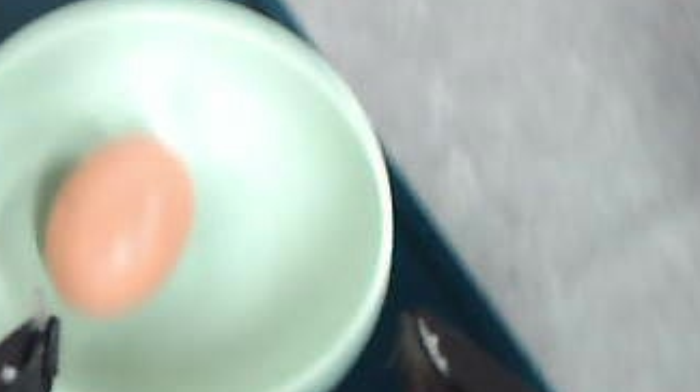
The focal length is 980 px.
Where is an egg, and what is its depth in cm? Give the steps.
Pixel: (117, 229)
Edges: (79, 310), (157, 140)
Apparent span = sqrt((157 - 79)^2 + (310 - 140)^2) = 187 px
Actual span ≈ 6.2 cm
Distance from the camera = focal length * actual span / apparent span = 980 * 6.2 / 187 = 32.5 cm
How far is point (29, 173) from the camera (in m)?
0.32
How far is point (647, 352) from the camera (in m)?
0.36
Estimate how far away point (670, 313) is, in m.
0.37
